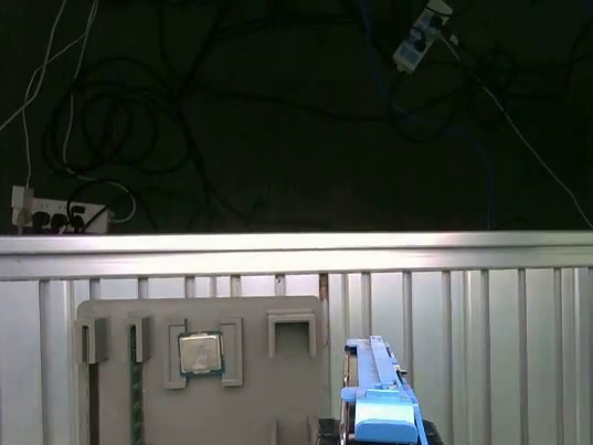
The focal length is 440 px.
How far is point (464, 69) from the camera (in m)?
1.315
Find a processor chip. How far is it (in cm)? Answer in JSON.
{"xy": [200, 348], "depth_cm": 37.0}
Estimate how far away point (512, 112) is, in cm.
134.6
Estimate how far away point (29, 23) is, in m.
1.132
